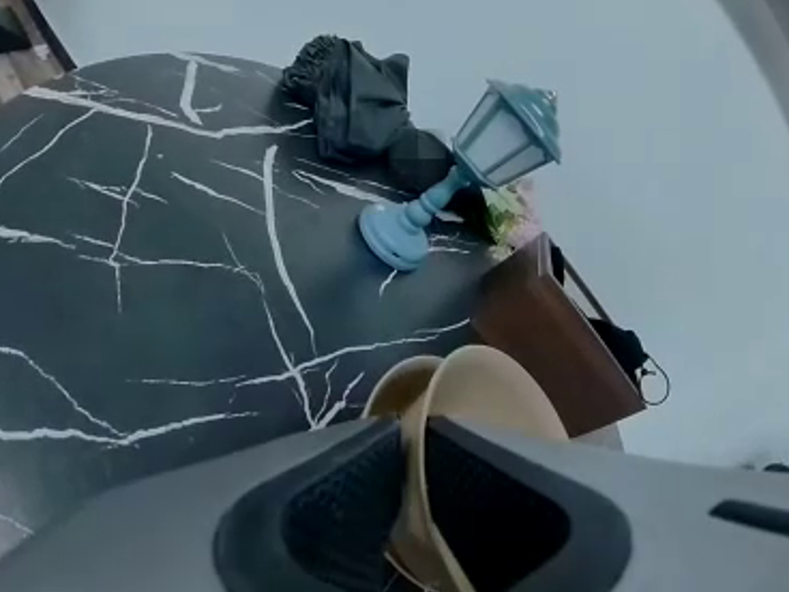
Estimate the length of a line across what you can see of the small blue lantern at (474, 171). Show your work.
True span ≈ 19.0 cm
Edges: (386, 261), (551, 93)
Span in pixels = √((551 − 386)² + (261 − 93)²) = 235 px
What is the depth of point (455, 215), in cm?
47.3
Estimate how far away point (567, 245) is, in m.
0.624
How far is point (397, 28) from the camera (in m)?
0.524
